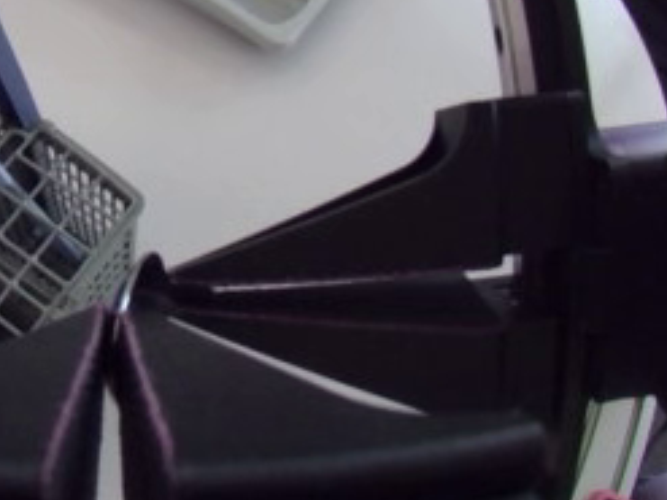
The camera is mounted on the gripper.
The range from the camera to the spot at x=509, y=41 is 129 millimetres.
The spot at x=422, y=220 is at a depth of 118 millimetres.
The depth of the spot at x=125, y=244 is 276 millimetres.
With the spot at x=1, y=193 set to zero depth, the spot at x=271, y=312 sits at -99 millimetres.
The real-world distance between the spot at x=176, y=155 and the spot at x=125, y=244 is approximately 134 millimetres.
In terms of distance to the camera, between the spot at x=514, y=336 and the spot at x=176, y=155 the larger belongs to the spot at x=176, y=155.
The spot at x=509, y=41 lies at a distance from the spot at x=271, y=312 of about 79 millimetres.
